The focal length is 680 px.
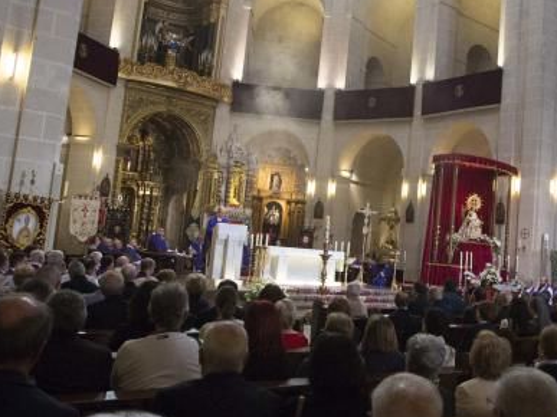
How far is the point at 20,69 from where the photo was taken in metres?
10.1

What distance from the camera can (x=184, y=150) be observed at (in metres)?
20.2

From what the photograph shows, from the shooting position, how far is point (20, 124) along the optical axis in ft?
33.1

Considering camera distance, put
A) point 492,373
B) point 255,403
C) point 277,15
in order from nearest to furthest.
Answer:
point 255,403 → point 492,373 → point 277,15

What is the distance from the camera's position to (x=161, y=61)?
2030cm

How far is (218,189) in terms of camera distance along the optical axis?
63.4 feet

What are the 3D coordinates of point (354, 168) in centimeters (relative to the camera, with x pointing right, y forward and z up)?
(240, 2049, 121)

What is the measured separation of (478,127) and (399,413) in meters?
16.0

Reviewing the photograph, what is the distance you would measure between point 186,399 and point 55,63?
8247 mm

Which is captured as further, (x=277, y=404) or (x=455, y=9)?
(x=455, y=9)

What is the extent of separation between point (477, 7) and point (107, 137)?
11.4 metres

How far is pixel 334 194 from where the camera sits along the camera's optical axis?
791 inches

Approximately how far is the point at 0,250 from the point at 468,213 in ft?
33.7

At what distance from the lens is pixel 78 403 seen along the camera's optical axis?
337 cm

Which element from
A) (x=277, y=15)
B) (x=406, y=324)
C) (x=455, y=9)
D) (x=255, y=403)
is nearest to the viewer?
(x=255, y=403)

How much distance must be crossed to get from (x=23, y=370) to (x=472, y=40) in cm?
2006

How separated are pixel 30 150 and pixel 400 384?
9.00 m

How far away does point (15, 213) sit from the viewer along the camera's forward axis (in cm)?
975

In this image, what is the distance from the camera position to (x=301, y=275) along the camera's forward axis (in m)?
13.5

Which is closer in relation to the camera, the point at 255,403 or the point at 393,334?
the point at 255,403

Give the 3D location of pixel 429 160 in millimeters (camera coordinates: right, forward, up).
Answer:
(4156, 18055, 1312)

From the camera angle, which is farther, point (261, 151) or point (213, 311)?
point (261, 151)

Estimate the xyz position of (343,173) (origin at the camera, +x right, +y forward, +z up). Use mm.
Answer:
(2007, 20051, 1051)
